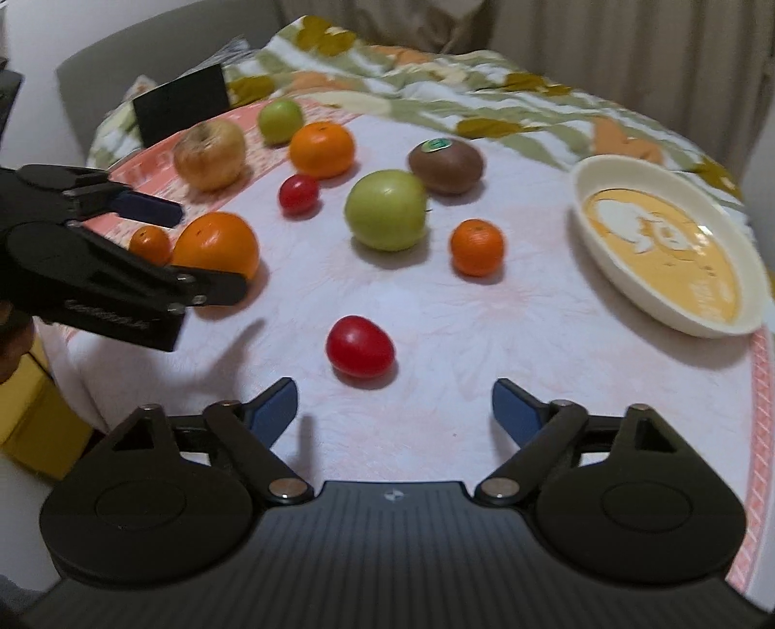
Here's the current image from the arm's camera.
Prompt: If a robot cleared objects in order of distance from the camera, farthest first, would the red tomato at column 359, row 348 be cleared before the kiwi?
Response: No

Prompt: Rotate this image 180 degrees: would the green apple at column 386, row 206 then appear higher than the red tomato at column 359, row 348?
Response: No

